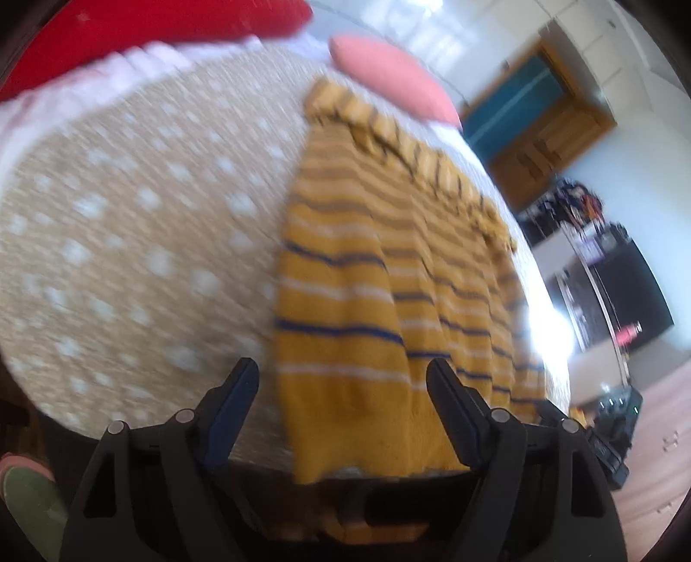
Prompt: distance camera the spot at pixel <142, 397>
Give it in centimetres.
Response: about 8.3 cm

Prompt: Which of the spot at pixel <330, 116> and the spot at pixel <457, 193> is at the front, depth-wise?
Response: the spot at pixel <330, 116>

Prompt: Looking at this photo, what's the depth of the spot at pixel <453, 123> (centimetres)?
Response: about 58.4 cm

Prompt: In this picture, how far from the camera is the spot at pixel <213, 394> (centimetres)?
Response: about 7.9 cm

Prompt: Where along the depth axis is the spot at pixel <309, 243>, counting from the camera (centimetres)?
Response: about 16.4 cm

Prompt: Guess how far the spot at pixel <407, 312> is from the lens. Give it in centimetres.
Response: about 18.1 cm

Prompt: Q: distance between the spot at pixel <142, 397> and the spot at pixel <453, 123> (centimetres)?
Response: about 81.2 cm

